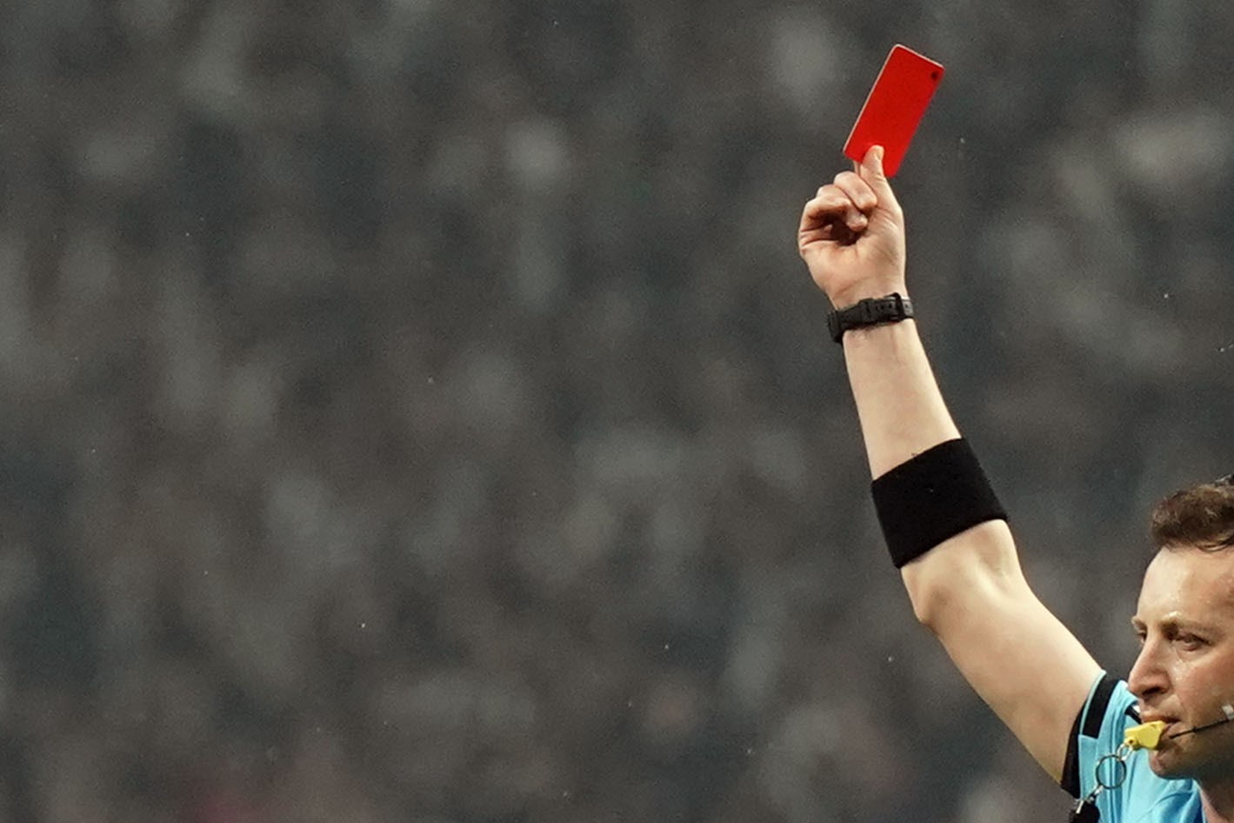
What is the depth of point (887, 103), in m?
12.799
